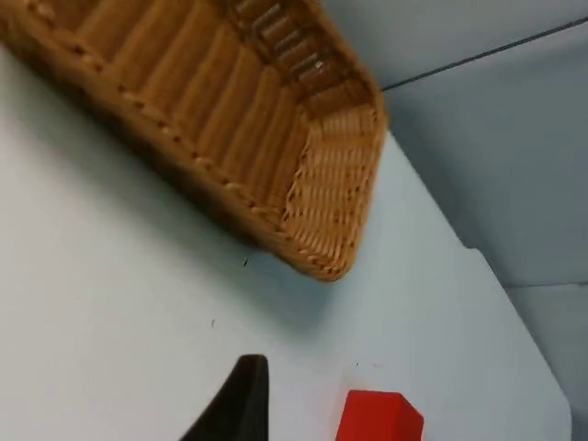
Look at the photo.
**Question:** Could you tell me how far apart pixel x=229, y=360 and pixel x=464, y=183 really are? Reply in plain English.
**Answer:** Looks like 46.2 cm.

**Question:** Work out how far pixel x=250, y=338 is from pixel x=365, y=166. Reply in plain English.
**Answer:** Around 16.1 cm.

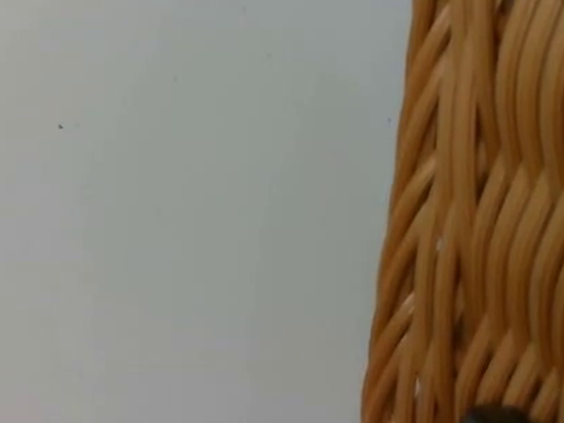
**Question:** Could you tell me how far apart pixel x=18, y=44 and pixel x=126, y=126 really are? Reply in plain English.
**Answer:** Looks like 3.6 cm.

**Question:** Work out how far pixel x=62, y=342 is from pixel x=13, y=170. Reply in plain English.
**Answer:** Around 5.1 cm.

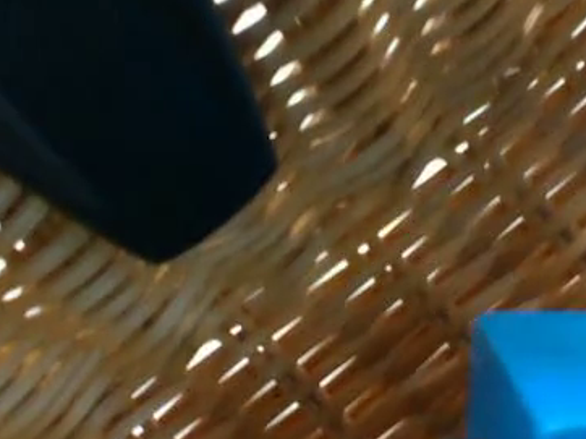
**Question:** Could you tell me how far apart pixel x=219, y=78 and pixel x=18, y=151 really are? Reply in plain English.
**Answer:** Looks like 2.4 cm.

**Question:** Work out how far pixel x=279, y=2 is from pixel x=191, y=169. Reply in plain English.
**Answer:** Around 2.6 cm.

